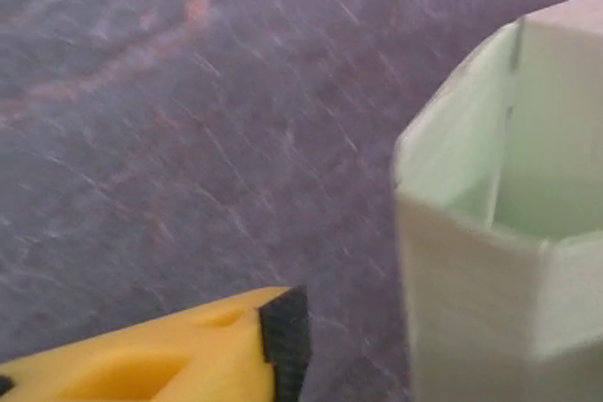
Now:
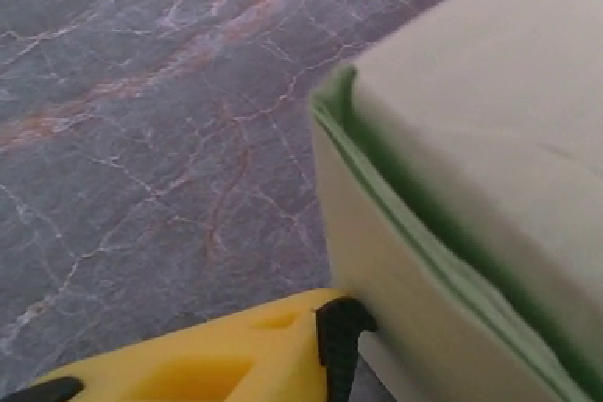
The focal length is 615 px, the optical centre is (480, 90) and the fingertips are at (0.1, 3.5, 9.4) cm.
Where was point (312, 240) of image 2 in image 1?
[246, 228]
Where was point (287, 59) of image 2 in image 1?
[216, 73]
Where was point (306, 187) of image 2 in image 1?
[239, 184]
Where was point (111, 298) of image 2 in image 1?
[63, 276]
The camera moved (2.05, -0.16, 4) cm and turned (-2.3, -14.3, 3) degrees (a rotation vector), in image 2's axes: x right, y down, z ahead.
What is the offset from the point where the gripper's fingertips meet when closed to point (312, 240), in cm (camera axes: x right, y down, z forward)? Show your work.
Same point in image 1: (246, 228)
Lens distortion: small
Without the rotation = (246, 228) rotated by (2.3, 14.3, -3) degrees = (417, 202)
Shift in x = 417 - 312 = 105 px
Pixels from centre = 417 - 480 = -63 px
Depth = (focal length × move right - pixels from centre × move ahead) / shift = (615 × 2.05 - (-63) × 4) / 105 = (1260.75 - (-252)) / 105 = 1512.75 / 105 = 14.4 cm
Right of the camera = (x - centre x) × depth / focal length = (312 - 480) × 14.4 / 615 = -3.9 cm
Down from the camera = (y - centre y) × depth / focal length = (240 - 90) × 14.4 / 615 = 3.5 cm
Offset = (right, down, depth) - fingertips = (-3.9, 3.5, 14.4) - (0.1, 3.5, 9.4) = (-4.0, 0.0, 5.0) cm
Between the fingers? no
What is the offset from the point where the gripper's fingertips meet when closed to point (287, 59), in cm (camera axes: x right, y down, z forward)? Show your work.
Same point in image 1: (216, 73)
Lens distortion: small
Without the rotation = (216, 73) rotated by (2.3, 14.3, -3) degrees = (382, 59)
Shift in x = 382 - 287 = 95 px
Pixels from centre = 382 - 480 = -98 px
Depth = (focal length × move right - pixels from centre × move ahead) / shift = (615 × 2.05 - (-98) × 4) / 95 = (1260.75 - (-392)) / 95 = 1652.75 / 95 = 17.4 cm
Right of the camera = (x - centre x) × depth / focal length = (287 - 480) × 17.4 / 615 = -5.5 cm
Down from the camera = (y - centre y) × depth / focal length = (59 - 90) × 17.4 / 615 = -0.9 cm
Offset = (right, down, depth) - fingertips = (-5.5, -0.9, 17.4) - (0.1, 3.5, 9.4) = (-5.6, -4.4, 8.0) cm
Between the fingers? no
